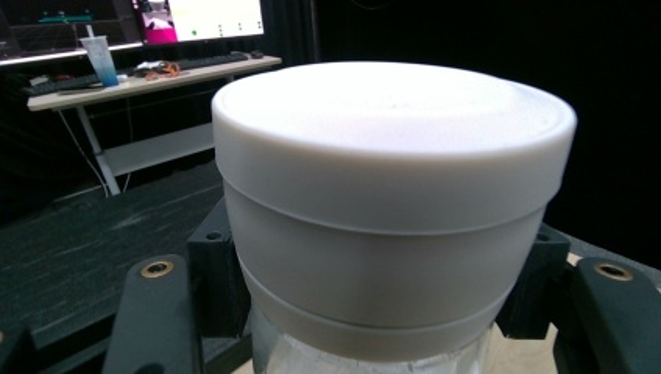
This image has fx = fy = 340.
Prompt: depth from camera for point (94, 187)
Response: Around 184.4 cm.

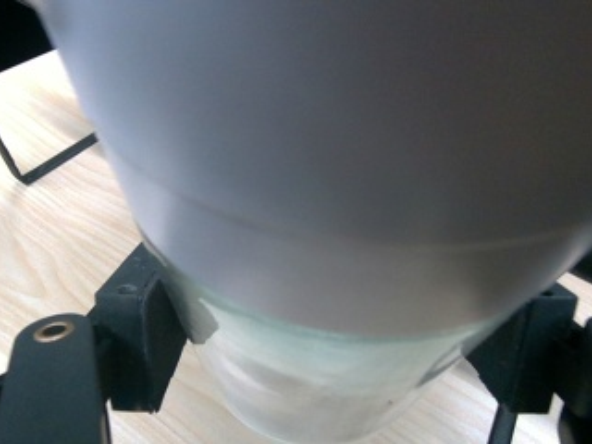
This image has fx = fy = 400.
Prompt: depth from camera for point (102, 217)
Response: Around 35.5 cm.

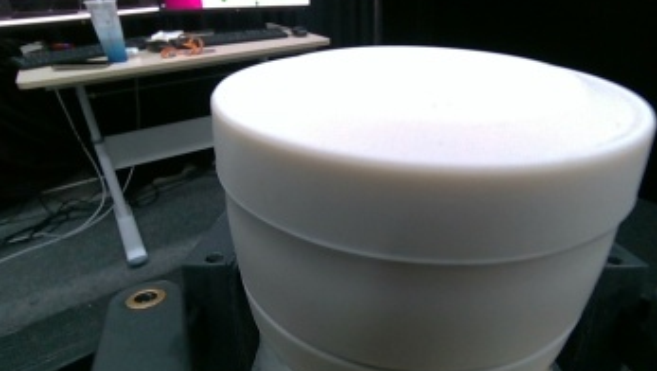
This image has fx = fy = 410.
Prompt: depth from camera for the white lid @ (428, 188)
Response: Around 4.3 cm.

